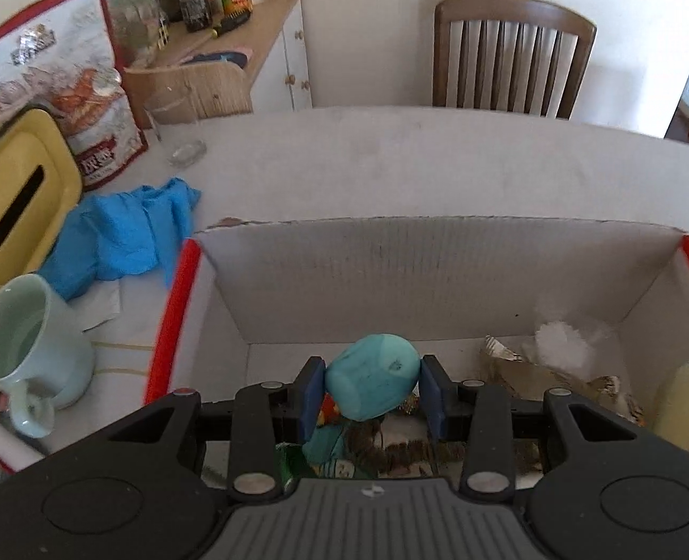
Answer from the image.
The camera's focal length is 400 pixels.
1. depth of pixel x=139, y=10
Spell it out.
fifty centimetres
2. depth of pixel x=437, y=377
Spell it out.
twelve centimetres
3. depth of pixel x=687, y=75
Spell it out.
eighty-five centimetres
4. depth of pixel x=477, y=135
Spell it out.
forty centimetres
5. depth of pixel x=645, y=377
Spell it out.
twenty-one centimetres
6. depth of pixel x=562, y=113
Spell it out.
ninety-seven centimetres
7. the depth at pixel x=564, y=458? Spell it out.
six centimetres
